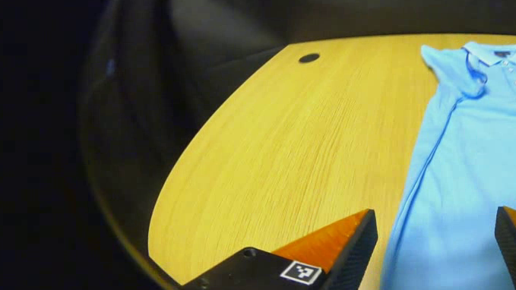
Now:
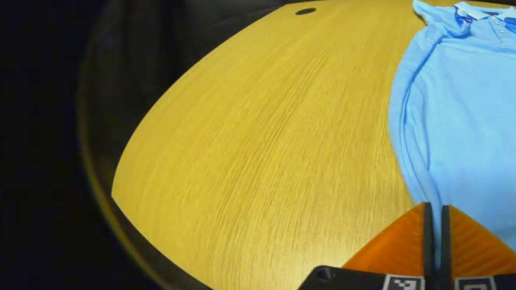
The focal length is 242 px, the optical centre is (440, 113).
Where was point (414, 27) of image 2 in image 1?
[425, 83]
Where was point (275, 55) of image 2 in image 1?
[283, 123]
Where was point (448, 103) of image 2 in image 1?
[471, 193]
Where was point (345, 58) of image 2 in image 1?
[358, 133]
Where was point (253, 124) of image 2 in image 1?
[281, 218]
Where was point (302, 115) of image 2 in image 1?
[328, 211]
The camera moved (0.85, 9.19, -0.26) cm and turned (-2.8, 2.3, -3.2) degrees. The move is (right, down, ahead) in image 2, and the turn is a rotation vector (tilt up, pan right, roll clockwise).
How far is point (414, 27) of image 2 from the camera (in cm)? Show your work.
In image 1: (425, 83)
Lens distortion: too large to triangulate
Depth ≈ 40.0 cm
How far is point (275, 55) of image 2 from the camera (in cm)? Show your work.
In image 1: (283, 123)
Lens distortion: too large to triangulate
Depth ≈ 30.1 cm
